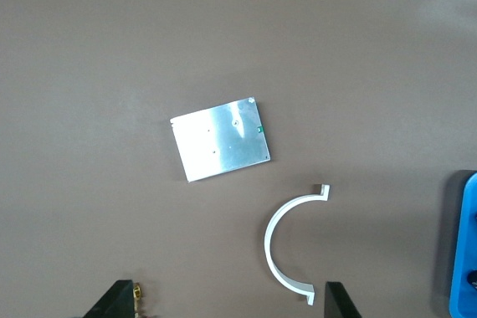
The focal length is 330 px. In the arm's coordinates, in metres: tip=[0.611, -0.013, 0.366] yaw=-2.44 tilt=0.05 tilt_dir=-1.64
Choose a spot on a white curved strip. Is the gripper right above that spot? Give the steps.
White curved strip: pixel (301, 288)
Going straight down, the gripper lands at: (235, 203)
Offset right in the picture ≈ 0.106 m
Offset up in the picture ≈ -0.142 m
Picture right, in the arm's axes = (cos(yaw), sin(yaw)) = (cos(-2.44), sin(-2.44)) = (-0.764, -0.645)
Picture up, in the arm's axes = (-sin(yaw), cos(yaw)) = (0.645, -0.764)
Move = offset right × picture right + offset up × picture up = 0.106 × (-0.764, -0.645) + (-0.142) × (0.645, -0.764) = (-0.173, 0.040) m
Goal = tip + move = (0.611, -0.013) + (-0.173, 0.040) = (0.438, 0.027) m
Length of the move = √((-0.173)² + 0.040²) = 0.178 m
Lined up (within 0.02 m)? 0.178 ≥ 0.02, so no
